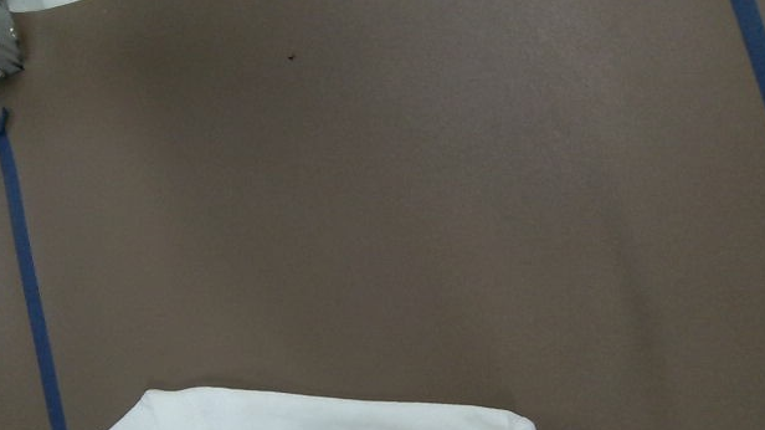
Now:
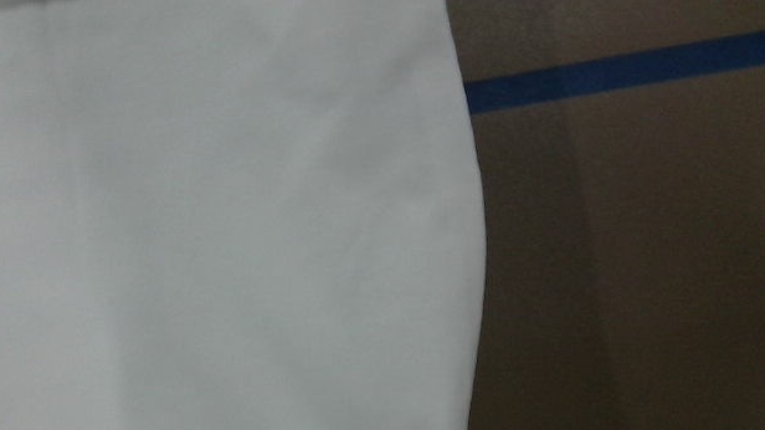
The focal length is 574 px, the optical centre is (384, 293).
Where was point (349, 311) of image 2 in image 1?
out of view
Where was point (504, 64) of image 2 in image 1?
out of view
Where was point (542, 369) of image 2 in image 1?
out of view
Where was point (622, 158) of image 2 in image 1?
out of view
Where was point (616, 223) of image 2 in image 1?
out of view
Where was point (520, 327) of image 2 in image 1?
out of view
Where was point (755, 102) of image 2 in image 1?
out of view
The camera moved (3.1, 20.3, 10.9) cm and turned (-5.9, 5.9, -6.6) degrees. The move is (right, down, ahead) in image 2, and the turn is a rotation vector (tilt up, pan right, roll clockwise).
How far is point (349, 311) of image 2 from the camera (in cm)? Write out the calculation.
In image 1: out of view, so can't triangulate
Estimated depth ≈ 17.2 cm
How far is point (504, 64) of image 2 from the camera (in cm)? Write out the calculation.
In image 1: out of view, so can't triangulate
Estimated depth ≈ 17.5 cm
